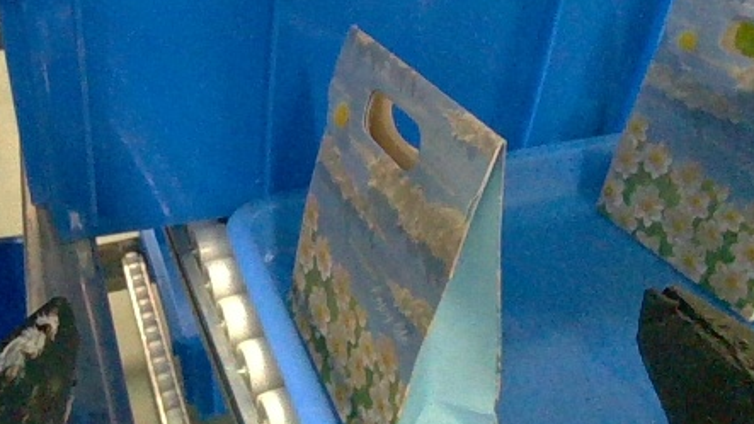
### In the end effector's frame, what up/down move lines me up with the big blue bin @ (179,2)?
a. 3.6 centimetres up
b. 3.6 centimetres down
b.

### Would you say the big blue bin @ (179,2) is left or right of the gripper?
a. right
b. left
b.

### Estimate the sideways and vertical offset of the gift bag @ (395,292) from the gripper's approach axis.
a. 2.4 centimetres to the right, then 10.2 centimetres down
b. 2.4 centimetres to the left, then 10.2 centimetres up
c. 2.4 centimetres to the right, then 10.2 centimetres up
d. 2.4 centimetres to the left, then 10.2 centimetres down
a.

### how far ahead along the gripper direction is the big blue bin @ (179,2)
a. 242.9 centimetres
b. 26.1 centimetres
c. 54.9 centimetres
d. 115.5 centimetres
b.

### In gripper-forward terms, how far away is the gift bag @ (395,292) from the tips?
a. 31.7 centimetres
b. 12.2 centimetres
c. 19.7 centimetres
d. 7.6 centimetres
b.

